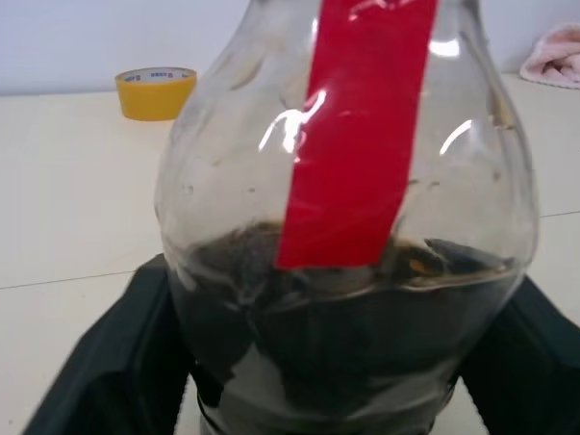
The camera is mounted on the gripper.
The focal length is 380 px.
Query: The surface at <57, 269> vs the surface at <147, 271>: is the first one farther from the camera? Answer yes or no.
Result: Yes
Query: The surface at <241, 239> — depth? Answer in meters.
Result: 0.065 m
Query: Estimate depth: the surface at <242, 249>. Answer in meters.
Result: 0.064 m
Query: In terms of distance from the camera, by what margin does the surface at <163, 89> exceed the surface at <142, 322>? Answer in meters.
Result: 0.316 m
Query: Can you estimate how far the surface at <242, 249> is from the surface at <163, 89>? Answer in meters.
Result: 0.363 m
Query: what is distance between the surface at <147, 271> and the surface at <241, 239>
Answer in meters.
Result: 0.023 m
Query: At what distance from the camera does the surface at <17, 271> appear? Answer in meters.
Result: 0.194 m
